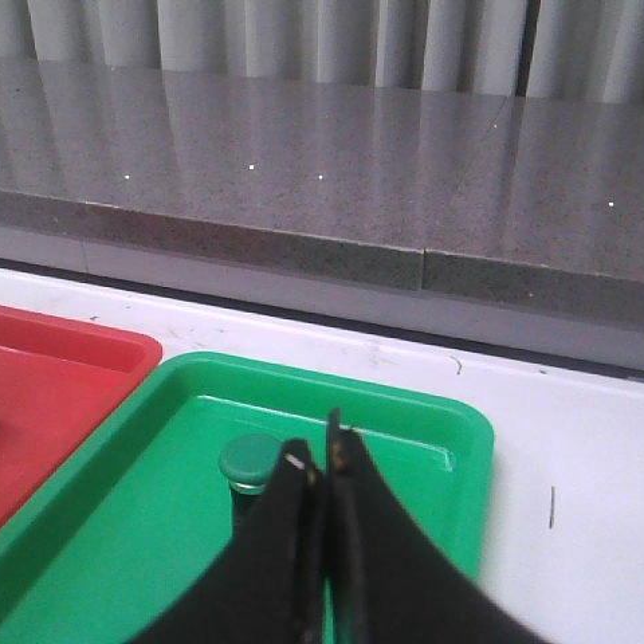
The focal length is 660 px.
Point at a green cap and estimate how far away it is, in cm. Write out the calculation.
Pixel: (248, 456)
Opposite edges: (233, 488), (261, 433)
Span in the image = √((261 - 233)² + (488 - 433)²) = 62 px
True span ≈ 3.6 cm
Depth = focal length · true span / span in the image = 660 · 3.6 / 62 = 38.3 cm
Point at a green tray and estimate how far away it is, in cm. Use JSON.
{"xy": [114, 537], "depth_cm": 40.6}
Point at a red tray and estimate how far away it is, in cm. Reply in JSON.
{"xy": [51, 374], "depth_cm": 56.0}
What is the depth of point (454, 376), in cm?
56.3
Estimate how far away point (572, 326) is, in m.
0.561
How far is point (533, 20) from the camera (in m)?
1.009
